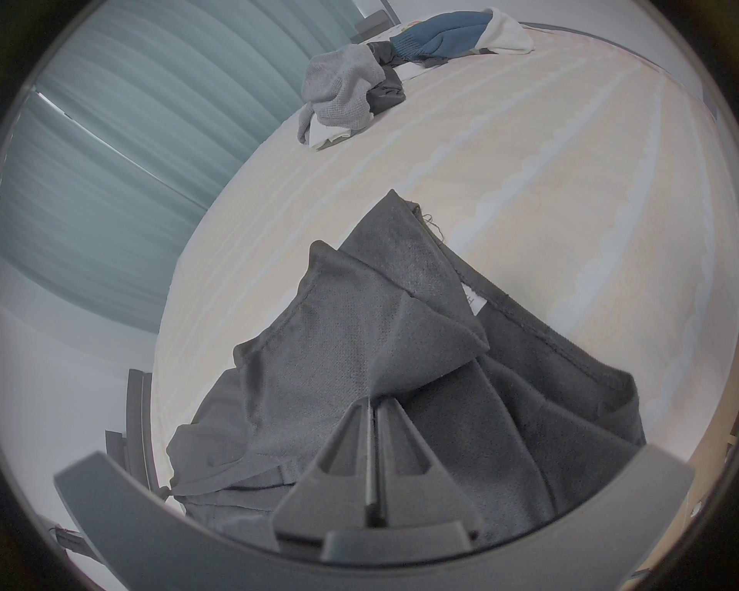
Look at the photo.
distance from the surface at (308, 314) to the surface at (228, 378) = 14.1 centimetres.
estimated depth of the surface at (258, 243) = 26.9 centimetres.
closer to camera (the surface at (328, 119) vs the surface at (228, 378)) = The surface at (228, 378).
